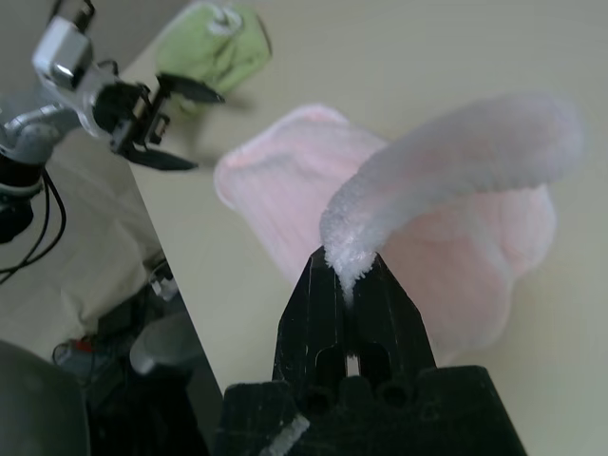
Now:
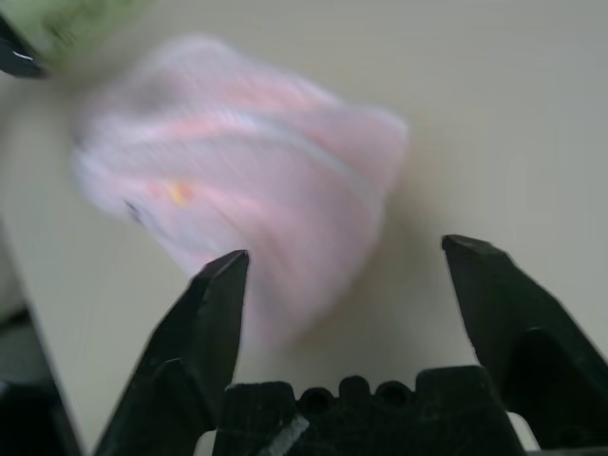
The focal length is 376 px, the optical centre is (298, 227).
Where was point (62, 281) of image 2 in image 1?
[211, 305]
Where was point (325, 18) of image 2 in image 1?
[418, 98]
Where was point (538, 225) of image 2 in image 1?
[596, 300]
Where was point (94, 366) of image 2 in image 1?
[236, 371]
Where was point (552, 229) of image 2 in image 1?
out of view
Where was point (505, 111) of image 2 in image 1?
[575, 195]
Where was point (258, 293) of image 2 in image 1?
hidden
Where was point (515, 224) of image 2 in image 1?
[575, 297]
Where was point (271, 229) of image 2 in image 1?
hidden
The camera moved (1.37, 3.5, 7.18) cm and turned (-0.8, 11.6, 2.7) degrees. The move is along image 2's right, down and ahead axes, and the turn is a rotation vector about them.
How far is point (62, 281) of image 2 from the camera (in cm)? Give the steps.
Same point in image 1: (211, 305)
Lens distortion: small
Without the rotation = (211, 305) rotated by (0.8, -11.6, -2.7) degrees = (130, 311)
Parallax in x = 130 − 62 = 68 px
Pixels from centre = 130 − 298 = -168 px
Depth = (focal length × move right − pixels from centre × move ahead) ÷ parallax = (376 × 1.37 − (-168) × 7.18) ÷ 68 = (515.12 − (-1206.24)) ÷ 68 = 1721.36 ÷ 68 = 25.3 cm
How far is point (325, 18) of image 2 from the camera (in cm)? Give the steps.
Same point in image 1: (418, 98)
Lens distortion: small
Without the rotation = (418, 98) rotated by (0.8, -11.6, -2.7) degrees = (333, 94)
Parallax in y = 94 − 18 = 76 px
Pixels from centre = 94 − 227 = -133 px
Depth = (focal length × move down − pixels from centre × move ahead) ÷ parallax = (376 × 3.5 − (-133) × 7.18) ÷ 76 = (1316 − (-954.94)) ÷ 76 = 2270.94 ÷ 76 = 29.9 cm
